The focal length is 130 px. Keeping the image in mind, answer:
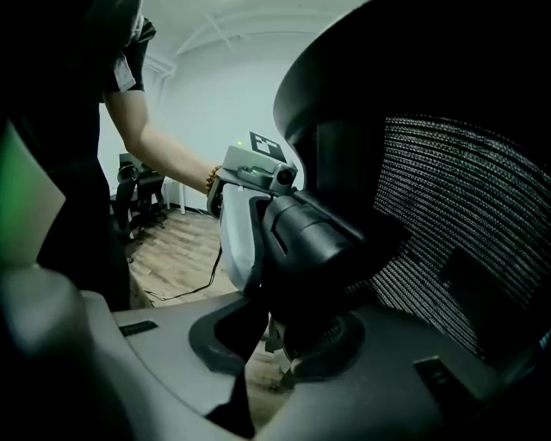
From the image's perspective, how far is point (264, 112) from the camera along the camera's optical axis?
1644 mm

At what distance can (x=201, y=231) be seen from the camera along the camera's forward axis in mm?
1967

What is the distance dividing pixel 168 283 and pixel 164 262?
1.160 feet

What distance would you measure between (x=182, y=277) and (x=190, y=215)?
5.225 ft

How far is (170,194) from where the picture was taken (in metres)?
2.387

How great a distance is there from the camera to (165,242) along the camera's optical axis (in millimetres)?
1543

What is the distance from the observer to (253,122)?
172.5 centimetres

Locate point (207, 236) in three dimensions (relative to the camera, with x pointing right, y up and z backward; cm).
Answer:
(-107.3, -25.8, -187.6)

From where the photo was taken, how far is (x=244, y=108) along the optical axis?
164.2cm

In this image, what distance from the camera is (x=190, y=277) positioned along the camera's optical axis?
118.0cm

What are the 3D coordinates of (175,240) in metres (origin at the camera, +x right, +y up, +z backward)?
(-1.505, -0.309, -1.628)

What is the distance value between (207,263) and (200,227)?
0.912 m

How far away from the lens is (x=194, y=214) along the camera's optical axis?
8.043 ft

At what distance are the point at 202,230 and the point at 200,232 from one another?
0.271ft
